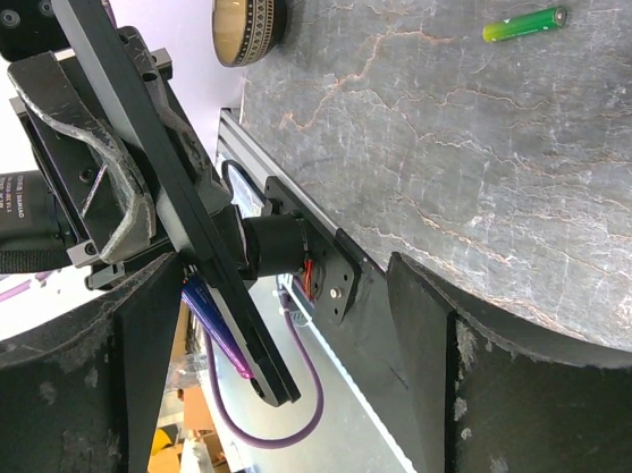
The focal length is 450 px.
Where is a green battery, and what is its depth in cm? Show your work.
Location: (550, 19)
Opposite edges: (484, 35), (566, 15)
Size in the image = √((566 − 484)² + (35 − 15)²) = 84 px
Real size ≈ 4.2 cm
Distance = focal length × real size ÷ size in the image = 450 × 4.2 ÷ 84 = 22.5 cm
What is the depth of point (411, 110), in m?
0.325
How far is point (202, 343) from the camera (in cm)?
91.0
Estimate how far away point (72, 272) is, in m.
0.358
